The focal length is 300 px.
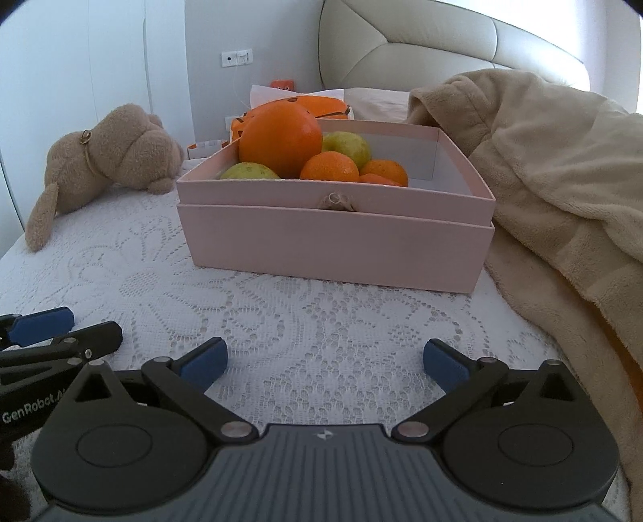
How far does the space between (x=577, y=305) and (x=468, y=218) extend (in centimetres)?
9.5

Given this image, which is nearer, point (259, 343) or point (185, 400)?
point (185, 400)

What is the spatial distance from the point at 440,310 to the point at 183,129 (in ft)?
5.27

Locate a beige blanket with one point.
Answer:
(563,180)

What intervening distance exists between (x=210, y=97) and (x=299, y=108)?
1523mm

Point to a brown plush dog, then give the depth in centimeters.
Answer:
[105, 160], 27.4 centimeters

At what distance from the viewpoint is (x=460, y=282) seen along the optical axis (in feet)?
0.58

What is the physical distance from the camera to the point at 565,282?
0.15 m

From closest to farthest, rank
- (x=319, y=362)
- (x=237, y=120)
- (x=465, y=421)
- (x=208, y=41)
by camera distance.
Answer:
(x=465, y=421) → (x=319, y=362) → (x=237, y=120) → (x=208, y=41)

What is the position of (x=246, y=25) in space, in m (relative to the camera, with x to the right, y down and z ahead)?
(-0.403, -1.260, 1.117)

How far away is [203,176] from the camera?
0.20m

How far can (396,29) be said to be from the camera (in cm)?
105.0

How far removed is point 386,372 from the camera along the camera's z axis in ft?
0.47

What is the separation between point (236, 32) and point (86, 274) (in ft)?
5.17

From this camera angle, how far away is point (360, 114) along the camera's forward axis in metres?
0.76

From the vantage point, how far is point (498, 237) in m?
0.22

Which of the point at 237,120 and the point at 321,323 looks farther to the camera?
the point at 237,120

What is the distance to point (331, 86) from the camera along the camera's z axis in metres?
1.24

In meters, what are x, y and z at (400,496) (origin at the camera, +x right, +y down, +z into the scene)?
(0.012, 0.037, 0.038)

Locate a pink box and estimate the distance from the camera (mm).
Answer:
[333,245], 176 mm

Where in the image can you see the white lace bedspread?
[321, 317]
